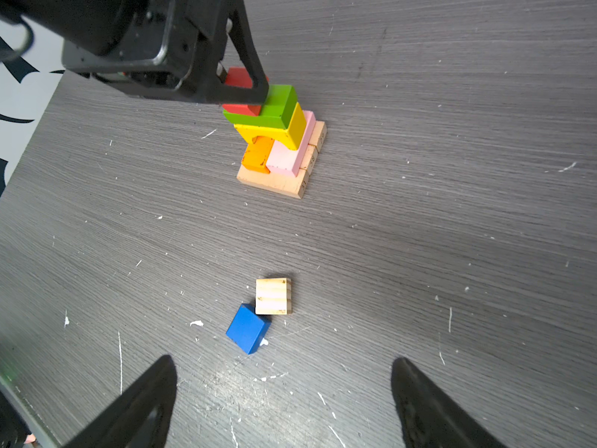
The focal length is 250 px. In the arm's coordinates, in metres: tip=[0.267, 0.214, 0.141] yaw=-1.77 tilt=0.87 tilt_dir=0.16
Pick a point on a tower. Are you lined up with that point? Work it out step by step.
Tower: at (277, 155)
Where the gripper would land if it went straight down: (340, 340)
Offset right in the image: about -0.041 m
Offset up in the image: about 0.155 m
Image right, in the arm's axes = (cos(yaw), sin(yaw)) = (cos(-1.77), sin(-1.77)) = (-0.198, -0.980)
Image up, in the arm's axes = (-sin(yaw), cos(yaw)) = (0.980, -0.198)
Move = offset right * image right + offset up * image up = -0.041 * (-0.198, -0.980) + 0.155 * (0.980, -0.198) = (0.160, 0.009) m
New position = tip + move = (0.267, 0.214) + (0.160, 0.009) = (0.427, 0.223) m
Distance to move = sqrt(0.160^2 + 0.009^2) = 0.160 m
Lined up (within 0.02 m)? 0.160 >= 0.02, so no
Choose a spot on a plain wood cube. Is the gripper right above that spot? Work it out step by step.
Plain wood cube: at (273, 297)
Where the gripper would land if it went straight down: (340, 340)
Offset right in the image: about -0.054 m
Offset up in the image: about 0.033 m
Image right, in the arm's axes = (cos(yaw), sin(yaw)) = (cos(-1.77), sin(-1.77)) = (-0.198, -0.980)
Image up, in the arm's axes = (-sin(yaw), cos(yaw)) = (0.980, -0.198)
Move = offset right * image right + offset up * image up = -0.054 * (-0.198, -0.980) + 0.033 * (0.980, -0.198) = (0.043, 0.046) m
New position = tip + move = (0.267, 0.214) + (0.043, 0.046) = (0.310, 0.260) m
Distance to move = sqrt(0.043^2 + 0.046^2) = 0.063 m
Lined up (within 0.02 m)? 0.063 >= 0.02, so no
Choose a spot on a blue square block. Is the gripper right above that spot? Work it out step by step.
Blue square block: at (248, 327)
Where the gripper would land if it went straight down: (340, 340)
Offset right in the image: about -0.077 m
Offset up in the image: about 0.009 m
Image right, in the arm's axes = (cos(yaw), sin(yaw)) = (cos(-1.77), sin(-1.77)) = (-0.198, -0.980)
Image up, in the arm's axes = (-sin(yaw), cos(yaw)) = (0.980, -0.198)
Move = offset right * image right + offset up * image up = -0.077 * (-0.198, -0.980) + 0.009 * (0.980, -0.198) = (0.024, 0.074) m
New position = tip + move = (0.267, 0.214) + (0.024, 0.074) = (0.291, 0.288) m
Distance to move = sqrt(0.024^2 + 0.074^2) = 0.078 m
Lined up (within 0.02 m)? 0.078 >= 0.02, so no
